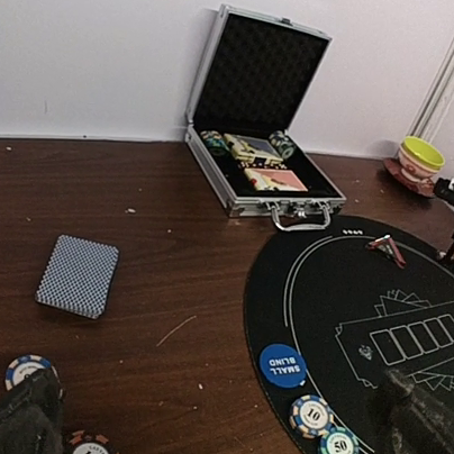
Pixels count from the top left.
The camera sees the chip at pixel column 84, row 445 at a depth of 21.1 cm.
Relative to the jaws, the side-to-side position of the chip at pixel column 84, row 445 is 8.9 cm to the left.
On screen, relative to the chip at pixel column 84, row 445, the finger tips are higher.
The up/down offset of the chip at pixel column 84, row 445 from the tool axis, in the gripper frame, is 15.2 cm down.
